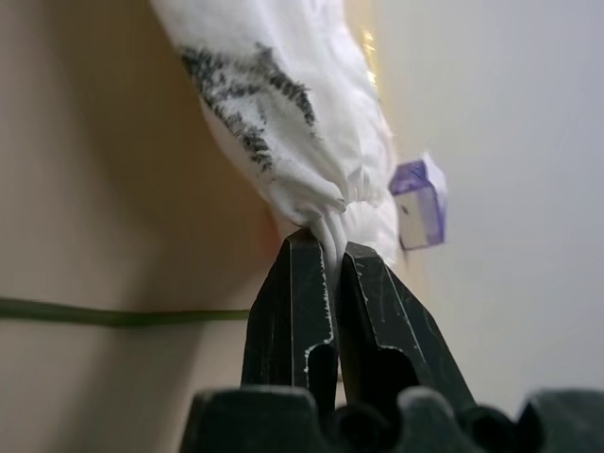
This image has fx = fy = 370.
Please tell me the depth of the surface at (302, 163) as seen from the camera.
[A] 4.1 cm
[B] 7.7 cm
=> [B] 7.7 cm
what is distance of the surface at (343, 159) to the camera
[A] 4.0 cm
[B] 8.2 cm
=> [B] 8.2 cm
Estimate the distance from the camera to the surface at (352, 258).
[A] 3.6 cm
[B] 7.5 cm
=> [B] 7.5 cm
